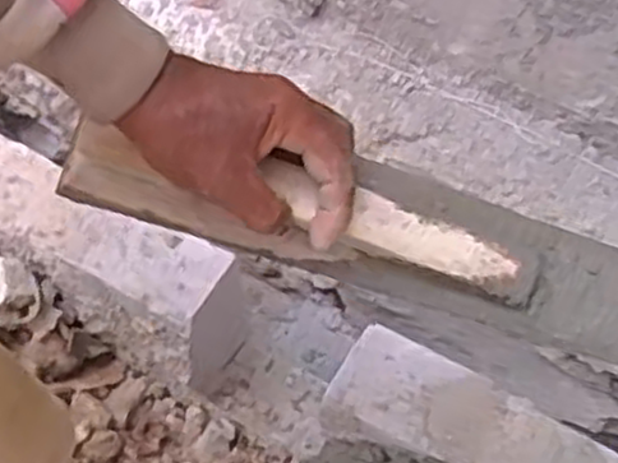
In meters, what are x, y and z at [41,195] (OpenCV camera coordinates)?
(-0.295, -0.039, 1.055)

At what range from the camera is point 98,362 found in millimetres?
1121

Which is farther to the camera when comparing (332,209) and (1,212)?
(1,212)

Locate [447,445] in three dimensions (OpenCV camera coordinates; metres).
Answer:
(0.131, 0.203, 0.902)

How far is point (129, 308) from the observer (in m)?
1.013

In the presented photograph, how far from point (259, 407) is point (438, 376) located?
0.277 m

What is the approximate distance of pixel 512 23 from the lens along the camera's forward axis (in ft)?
3.198

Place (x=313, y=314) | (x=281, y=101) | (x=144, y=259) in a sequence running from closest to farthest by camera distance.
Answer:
(x=281, y=101) < (x=144, y=259) < (x=313, y=314)

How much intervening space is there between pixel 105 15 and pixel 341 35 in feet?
2.274

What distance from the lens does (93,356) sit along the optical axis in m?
1.120

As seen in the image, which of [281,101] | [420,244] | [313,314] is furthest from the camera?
[313,314]

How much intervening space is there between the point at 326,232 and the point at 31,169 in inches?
25.29

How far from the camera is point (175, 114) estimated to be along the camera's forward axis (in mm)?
468

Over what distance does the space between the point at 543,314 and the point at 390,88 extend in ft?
1.930

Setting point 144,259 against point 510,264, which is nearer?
point 510,264

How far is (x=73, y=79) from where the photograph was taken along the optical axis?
451 millimetres

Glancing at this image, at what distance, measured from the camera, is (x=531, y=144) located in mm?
1067

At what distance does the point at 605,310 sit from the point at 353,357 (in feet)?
1.422

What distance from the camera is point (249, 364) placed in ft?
3.845

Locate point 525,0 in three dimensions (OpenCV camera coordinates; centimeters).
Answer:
(20.9, -22.3, 93.9)

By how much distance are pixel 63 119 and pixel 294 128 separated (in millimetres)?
973

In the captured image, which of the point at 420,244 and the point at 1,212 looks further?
the point at 1,212

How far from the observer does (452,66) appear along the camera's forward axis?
3.531 feet
